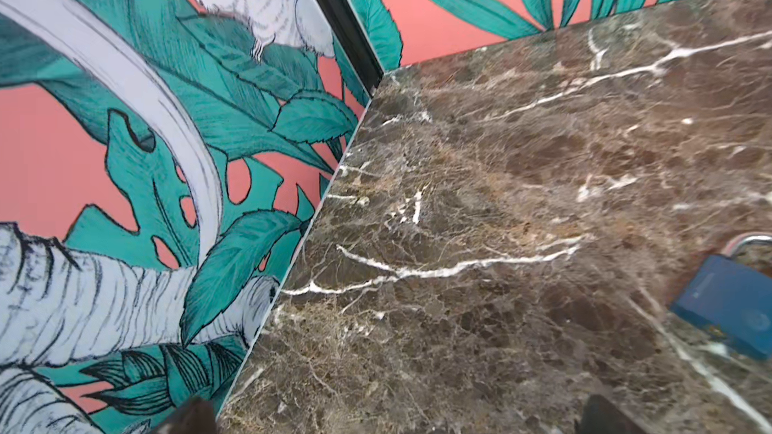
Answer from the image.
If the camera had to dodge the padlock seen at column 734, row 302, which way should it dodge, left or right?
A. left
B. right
A

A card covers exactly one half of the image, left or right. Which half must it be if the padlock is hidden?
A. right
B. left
A

